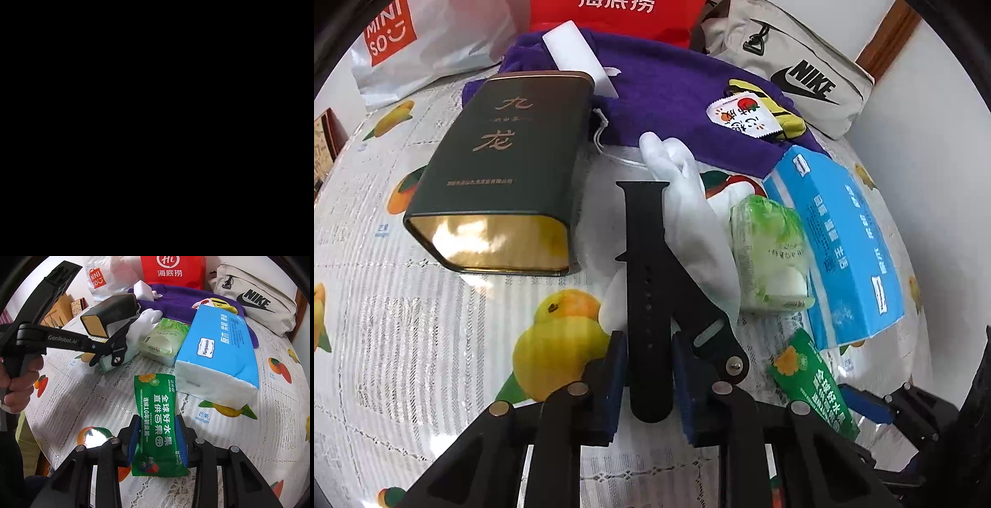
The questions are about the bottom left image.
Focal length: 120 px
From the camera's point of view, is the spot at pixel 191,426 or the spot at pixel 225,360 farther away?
The spot at pixel 191,426.
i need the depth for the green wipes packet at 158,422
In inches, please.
4.3 inches.
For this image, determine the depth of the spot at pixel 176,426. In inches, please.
4.1 inches.
